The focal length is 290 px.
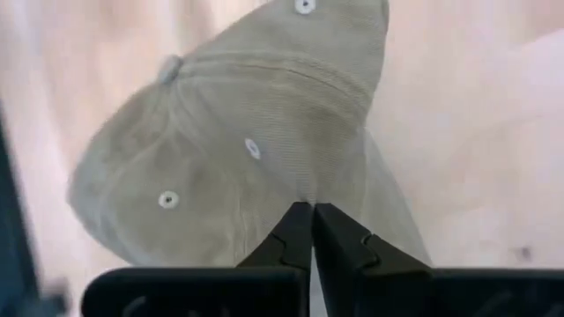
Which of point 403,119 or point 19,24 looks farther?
point 19,24

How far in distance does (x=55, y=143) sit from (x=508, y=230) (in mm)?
331

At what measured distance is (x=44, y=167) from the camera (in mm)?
229

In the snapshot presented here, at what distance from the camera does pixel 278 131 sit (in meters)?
0.142

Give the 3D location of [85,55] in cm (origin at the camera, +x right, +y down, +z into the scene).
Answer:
(-15.6, -8.2, 22.1)

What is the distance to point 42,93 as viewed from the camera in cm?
22.8

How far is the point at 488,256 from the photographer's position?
0.575 ft

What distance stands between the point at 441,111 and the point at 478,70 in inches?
1.31

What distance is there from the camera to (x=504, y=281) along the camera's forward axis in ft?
0.114

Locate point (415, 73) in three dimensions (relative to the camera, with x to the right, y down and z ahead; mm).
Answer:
(85, -55, 181)

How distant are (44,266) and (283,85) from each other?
0.809ft

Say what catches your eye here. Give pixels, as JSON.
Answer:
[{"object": "tan hat", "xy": [256, 151]}]

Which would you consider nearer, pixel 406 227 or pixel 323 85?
pixel 323 85

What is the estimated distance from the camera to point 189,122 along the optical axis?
162 millimetres

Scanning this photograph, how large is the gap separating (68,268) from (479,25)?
0.344 m

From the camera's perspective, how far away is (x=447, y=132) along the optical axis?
0.585 feet

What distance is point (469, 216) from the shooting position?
0.580ft

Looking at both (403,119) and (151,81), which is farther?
(151,81)
